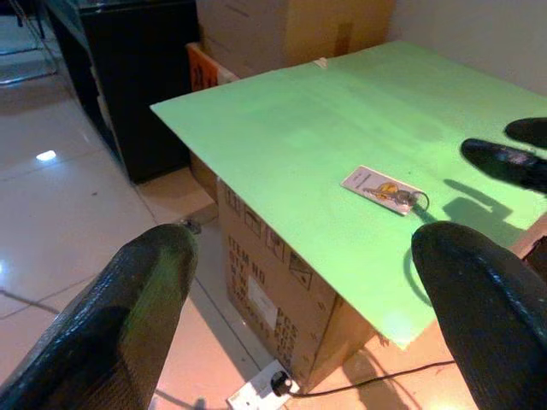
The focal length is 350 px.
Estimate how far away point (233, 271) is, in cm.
78.1
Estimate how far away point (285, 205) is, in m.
0.368
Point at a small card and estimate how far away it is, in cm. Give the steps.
Pixel: (396, 196)
Endpoints: (351, 174), (414, 204)
Span in pixels = sqrt((414 - 351)^2 + (204 - 174)^2) = 70 px
Physical span ≈ 7.7 cm
Distance = focal length * physical span / span in pixels = 350 * 7.7 / 70 = 38.5 cm
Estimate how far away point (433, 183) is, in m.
0.409
